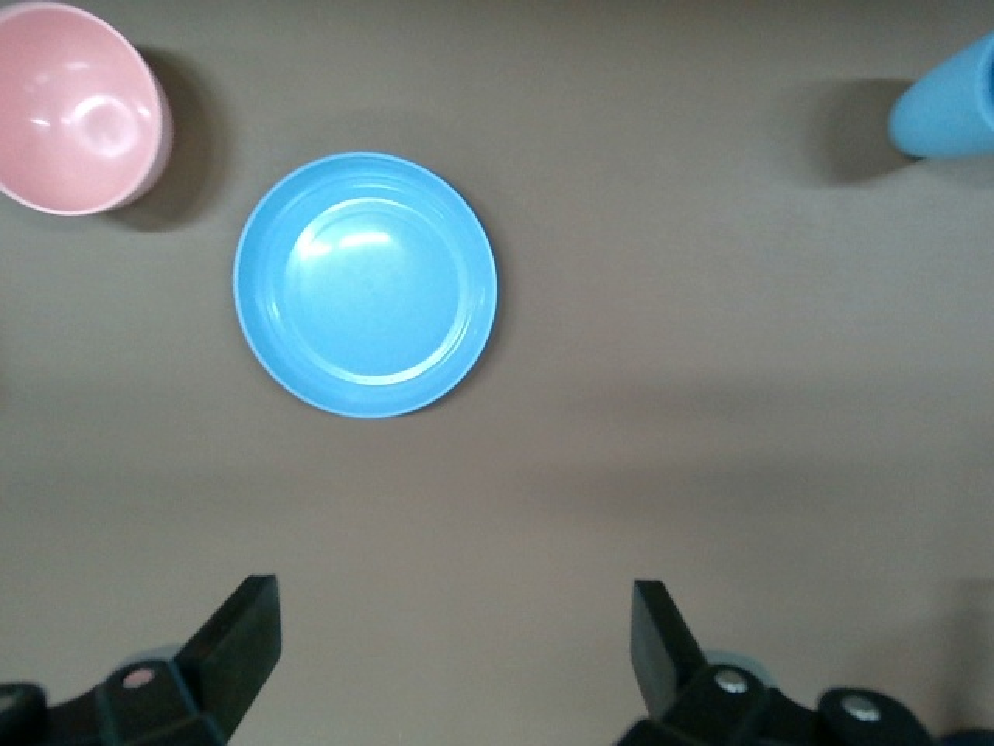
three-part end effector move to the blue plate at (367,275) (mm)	91 left, 101 up, 320 forward
